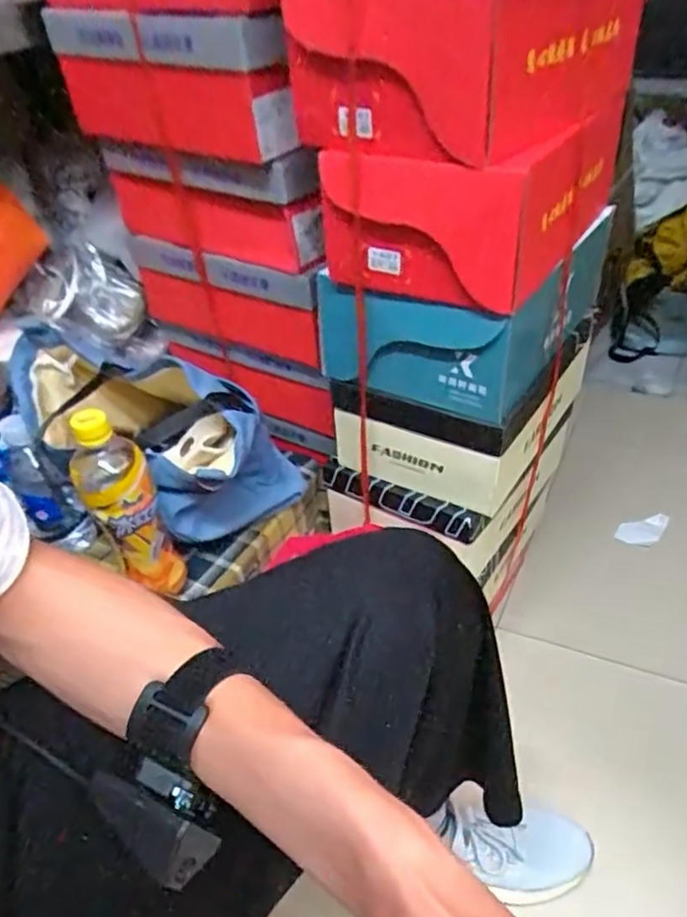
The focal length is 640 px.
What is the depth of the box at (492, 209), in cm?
63.0
